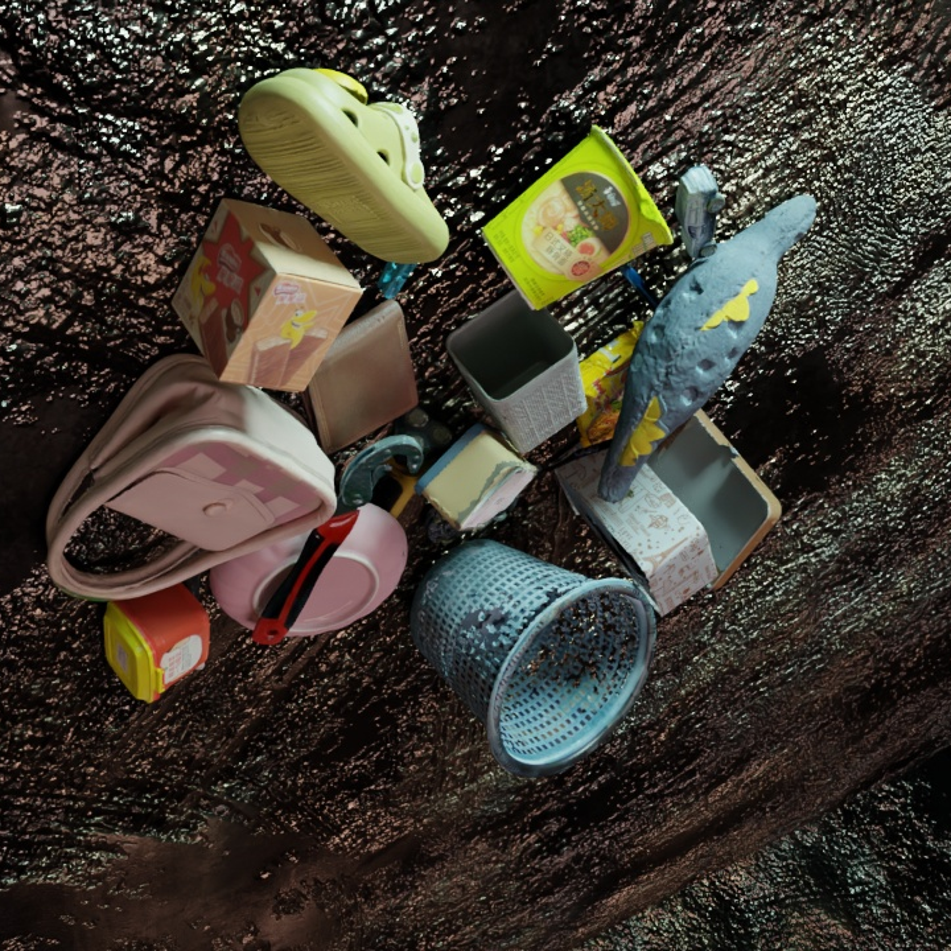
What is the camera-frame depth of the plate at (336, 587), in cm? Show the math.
Opposite edges: (225, 615), (407, 540)
Real size across the line of sight ~ 18.6 cm
Size in pixels = sqrt((407 - 225)**2 + (615 - 540)**2) = 197 px
Focal length ~ 1210 px
Distance from the camera = focal length * real size / size in pixels = 1210 * 18.6 / 197 = 114.2 cm
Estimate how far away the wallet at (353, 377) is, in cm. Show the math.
Opposite edges: (306, 406), (410, 350)
Real size across the line of sight ~ 10.0 cm
Size in pixels = sqrt((410 - 306)**2 + (406 - 350)**2) = 118 px
Distance from the camera = focal length * real size / size in pixels = 1210 * 10.0 / 118 = 102.5 cm
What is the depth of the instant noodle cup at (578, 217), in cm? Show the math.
Opposite edges: (504, 269), (639, 179)
Real size across the line of sight ~ 13.0 cm
Size in pixels = sqrt((639 - 504)**2 + (269 - 179)**2) = 162 px
Distance from the camera = focal length * real size / size in pixels = 1210 * 13.0 / 162 = 97.1 cm
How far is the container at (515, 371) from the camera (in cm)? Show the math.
Opposite edges: (483, 311), (564, 427)
Real size across the line of sight ~ 12.7 cm
Size in pixels = sqrt((564 - 483)**2 + (427 - 311)**2) = 141 px
Distance from the camera = focal length * real size / size in pixels = 1210 * 12.7 / 141 = 109.0 cm
